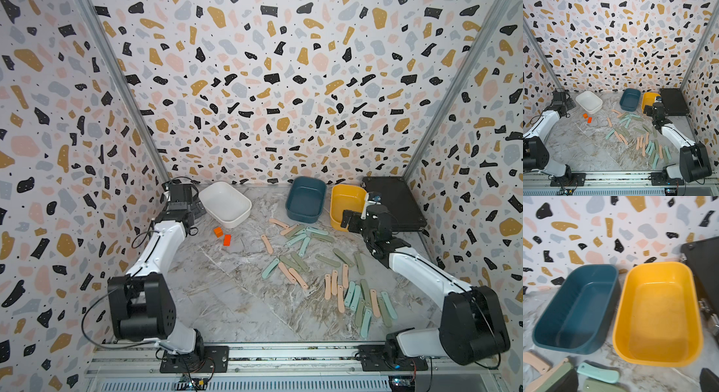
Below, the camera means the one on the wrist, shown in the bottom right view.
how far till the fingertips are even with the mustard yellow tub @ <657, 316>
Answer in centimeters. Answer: About 20.9 cm
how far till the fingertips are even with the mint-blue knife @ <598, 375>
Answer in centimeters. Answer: About 10.9 cm
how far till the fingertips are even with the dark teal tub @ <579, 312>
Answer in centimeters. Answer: About 25.5 cm
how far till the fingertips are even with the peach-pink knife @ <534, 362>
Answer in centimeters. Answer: About 14.6 cm
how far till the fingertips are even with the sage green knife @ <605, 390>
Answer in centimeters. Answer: About 8.4 cm
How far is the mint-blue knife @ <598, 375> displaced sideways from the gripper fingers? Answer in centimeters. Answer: Left 8.7 cm
